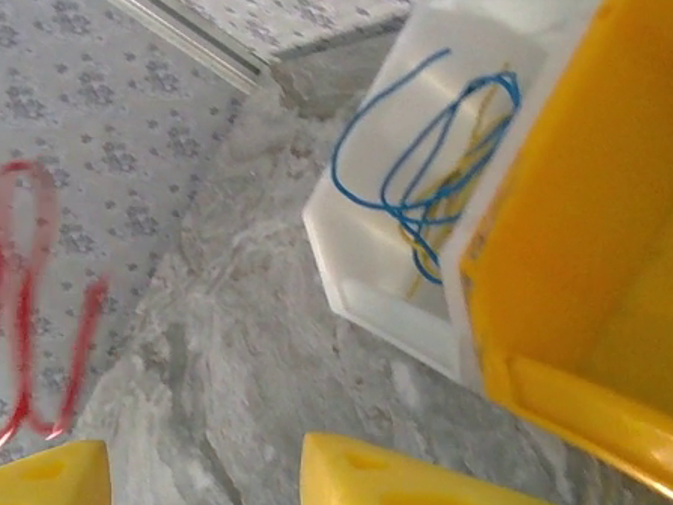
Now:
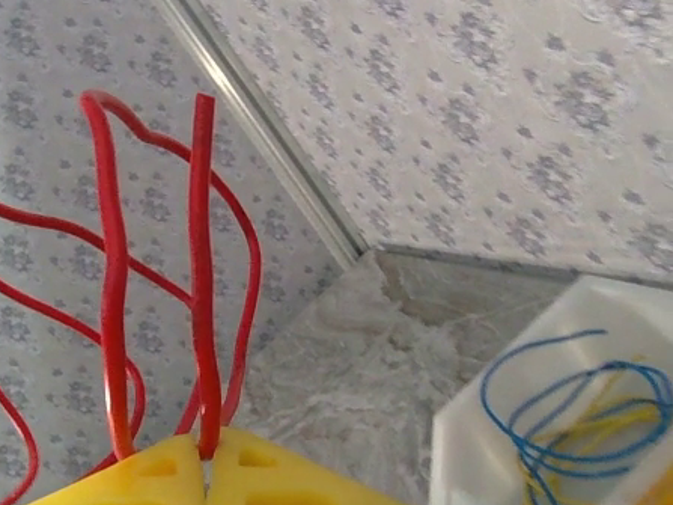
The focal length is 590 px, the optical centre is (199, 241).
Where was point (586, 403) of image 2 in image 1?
[465, 137]
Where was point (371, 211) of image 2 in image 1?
[247, 23]
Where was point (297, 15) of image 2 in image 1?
out of view
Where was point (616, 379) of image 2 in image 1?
[490, 98]
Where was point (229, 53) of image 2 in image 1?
out of view
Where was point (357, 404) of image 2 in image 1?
[273, 228]
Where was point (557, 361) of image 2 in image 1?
[418, 103]
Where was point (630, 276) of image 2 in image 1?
out of view
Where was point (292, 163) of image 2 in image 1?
[151, 3]
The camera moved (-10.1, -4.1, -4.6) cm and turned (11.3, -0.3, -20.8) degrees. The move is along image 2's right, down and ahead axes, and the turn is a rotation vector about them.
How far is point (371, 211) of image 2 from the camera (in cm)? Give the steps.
Match in image 1: (247, 23)
Lens distortion: small
Corrected for the turn = (247, 23) rotated by (-11.3, 0.3, 20.8) degrees = (298, 175)
Disparity in x = 298 - 371 = -73 px
Pixels from centre = 298 - 199 = 99 px
Depth = (focal length * move right - pixels from centre * move ahead) / disparity = (590 * (-10.1) - 99 * (-4.6)) / (-73) = (-5959 - (-455.4)) / (-73) = -5503.6 / (-73) = 75.4 cm
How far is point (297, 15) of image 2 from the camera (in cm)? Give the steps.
Match in image 1: out of view, so can't triangulate
Depth: about 59.3 cm
